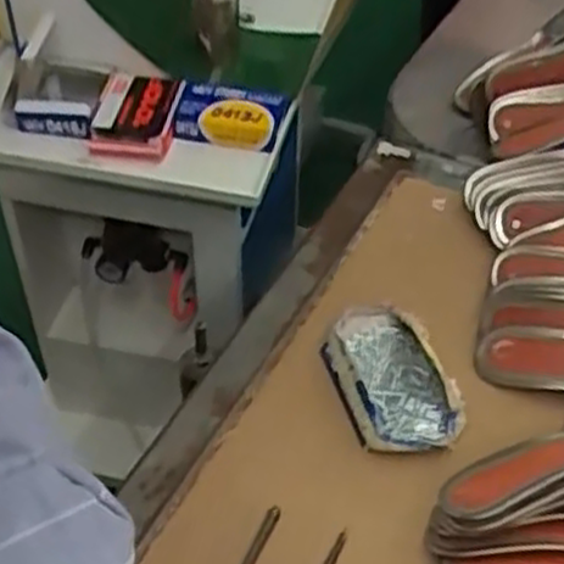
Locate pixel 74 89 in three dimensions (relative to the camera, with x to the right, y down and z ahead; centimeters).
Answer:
(-23.6, -21.8, 109.4)

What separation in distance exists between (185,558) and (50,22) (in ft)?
2.171

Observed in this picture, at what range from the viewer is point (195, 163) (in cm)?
101.5

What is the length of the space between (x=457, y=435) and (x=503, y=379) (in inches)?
2.81

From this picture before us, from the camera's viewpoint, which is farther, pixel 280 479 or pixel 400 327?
pixel 400 327

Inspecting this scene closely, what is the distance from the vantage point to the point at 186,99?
3.434 ft

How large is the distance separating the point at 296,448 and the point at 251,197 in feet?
1.232

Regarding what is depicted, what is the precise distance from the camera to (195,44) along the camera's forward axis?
1.134 m

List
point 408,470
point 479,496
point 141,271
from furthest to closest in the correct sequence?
1. point 141,271
2. point 408,470
3. point 479,496

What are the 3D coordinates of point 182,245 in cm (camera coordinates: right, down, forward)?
(-12.8, -4.6, 121.2)

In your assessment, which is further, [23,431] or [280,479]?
[280,479]

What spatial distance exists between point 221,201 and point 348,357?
373mm

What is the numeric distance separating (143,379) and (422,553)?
814mm

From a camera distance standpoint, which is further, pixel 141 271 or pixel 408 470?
pixel 141 271

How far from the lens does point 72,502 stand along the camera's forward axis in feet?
1.072

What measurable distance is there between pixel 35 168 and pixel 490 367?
614 mm

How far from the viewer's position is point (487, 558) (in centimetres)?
56.1

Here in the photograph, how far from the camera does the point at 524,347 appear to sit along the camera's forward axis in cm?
68.3

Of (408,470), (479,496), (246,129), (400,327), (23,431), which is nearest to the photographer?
(23,431)

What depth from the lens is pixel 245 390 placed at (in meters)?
0.690

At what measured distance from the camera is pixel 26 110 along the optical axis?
3.447ft

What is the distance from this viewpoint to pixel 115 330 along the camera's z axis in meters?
1.347

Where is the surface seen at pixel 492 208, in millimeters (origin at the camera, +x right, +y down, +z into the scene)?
(173, -60, 762)
